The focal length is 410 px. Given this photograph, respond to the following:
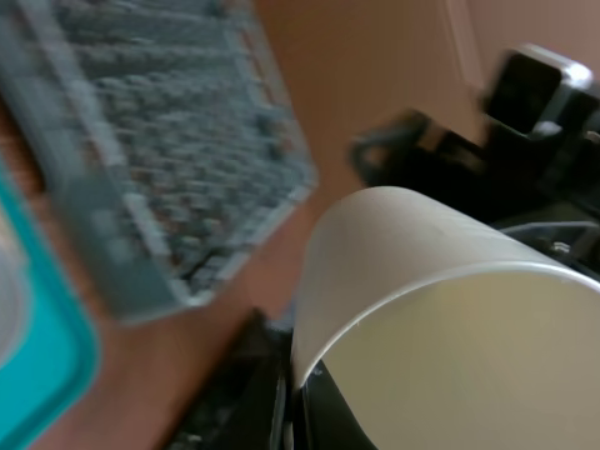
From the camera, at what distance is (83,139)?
1.245 ft

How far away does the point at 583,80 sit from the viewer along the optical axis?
23.1 cm

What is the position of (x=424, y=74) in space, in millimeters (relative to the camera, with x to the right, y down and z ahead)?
(257, -312, 843)

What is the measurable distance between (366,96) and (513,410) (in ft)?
2.767

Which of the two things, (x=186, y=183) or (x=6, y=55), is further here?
(x=186, y=183)

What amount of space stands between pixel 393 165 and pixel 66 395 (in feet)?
1.186

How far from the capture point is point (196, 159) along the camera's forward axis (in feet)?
2.034

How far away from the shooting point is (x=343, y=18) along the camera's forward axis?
84.3 centimetres

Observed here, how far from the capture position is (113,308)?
44.0cm

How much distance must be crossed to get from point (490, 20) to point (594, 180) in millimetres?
631

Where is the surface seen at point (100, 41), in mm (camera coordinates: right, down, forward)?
(-244, -224, 489)

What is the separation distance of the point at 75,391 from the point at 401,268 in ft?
1.333

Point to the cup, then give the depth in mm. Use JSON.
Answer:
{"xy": [479, 338], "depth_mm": 136}

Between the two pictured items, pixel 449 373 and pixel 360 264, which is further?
pixel 449 373

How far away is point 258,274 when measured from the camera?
0.750 m

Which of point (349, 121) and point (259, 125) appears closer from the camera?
point (259, 125)

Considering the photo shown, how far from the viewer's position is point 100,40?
0.489 metres

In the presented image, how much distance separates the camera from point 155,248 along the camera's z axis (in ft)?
1.309
